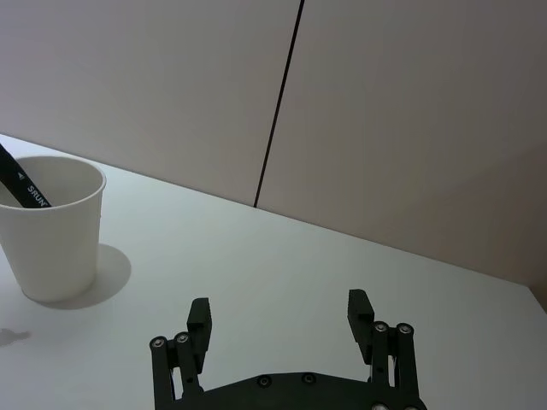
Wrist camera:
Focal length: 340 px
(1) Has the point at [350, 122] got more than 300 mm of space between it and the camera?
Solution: yes
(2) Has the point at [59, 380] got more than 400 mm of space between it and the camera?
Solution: no
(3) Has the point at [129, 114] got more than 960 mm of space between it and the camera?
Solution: no
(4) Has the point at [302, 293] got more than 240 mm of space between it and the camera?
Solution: yes
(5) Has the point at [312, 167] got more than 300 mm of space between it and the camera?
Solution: yes
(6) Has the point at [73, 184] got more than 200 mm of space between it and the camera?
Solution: yes
